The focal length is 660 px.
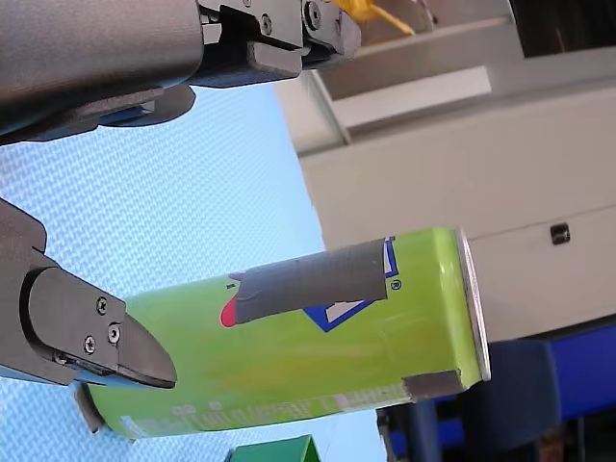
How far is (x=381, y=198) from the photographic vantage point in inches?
92.73

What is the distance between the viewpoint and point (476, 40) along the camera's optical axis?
2.245 metres

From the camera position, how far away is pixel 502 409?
6.863 ft

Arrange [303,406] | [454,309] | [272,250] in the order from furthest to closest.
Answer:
[272,250]
[303,406]
[454,309]

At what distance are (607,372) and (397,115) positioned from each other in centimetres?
141.6

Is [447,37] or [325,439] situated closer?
[325,439]

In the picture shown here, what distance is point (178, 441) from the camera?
11.16 inches

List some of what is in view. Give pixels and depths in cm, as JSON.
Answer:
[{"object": "green can", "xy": [288, 366], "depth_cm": 19.9}]

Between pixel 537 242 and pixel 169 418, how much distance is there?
2338mm

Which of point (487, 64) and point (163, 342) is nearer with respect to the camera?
point (163, 342)

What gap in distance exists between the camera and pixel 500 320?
94.95 inches

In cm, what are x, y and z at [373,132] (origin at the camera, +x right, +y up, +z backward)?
(41.4, 49.5, -239.5)

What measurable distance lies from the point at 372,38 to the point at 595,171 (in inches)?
39.64

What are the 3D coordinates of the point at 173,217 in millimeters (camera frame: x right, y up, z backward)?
(-46, 24, -335)

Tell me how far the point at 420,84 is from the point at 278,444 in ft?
7.429

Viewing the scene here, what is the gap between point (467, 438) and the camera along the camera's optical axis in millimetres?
2204

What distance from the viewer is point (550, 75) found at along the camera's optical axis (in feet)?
7.348

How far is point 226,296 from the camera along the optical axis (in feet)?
0.700
